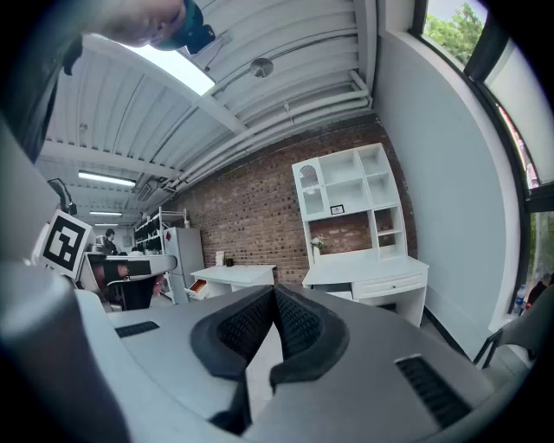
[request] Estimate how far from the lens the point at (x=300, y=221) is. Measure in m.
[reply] The point at (x=300, y=221) sits about 1.647 meters away.
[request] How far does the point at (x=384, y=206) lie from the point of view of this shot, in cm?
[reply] 101.8 centimeters from the camera.
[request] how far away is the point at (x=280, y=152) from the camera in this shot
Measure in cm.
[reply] About 177.8 centimeters from the camera.
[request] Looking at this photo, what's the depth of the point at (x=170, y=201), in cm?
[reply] Depth: 302.6 centimeters.
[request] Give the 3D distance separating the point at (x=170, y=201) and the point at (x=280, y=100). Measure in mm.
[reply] I get 3592 millimeters.
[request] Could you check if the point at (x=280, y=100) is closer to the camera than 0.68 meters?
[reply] No.
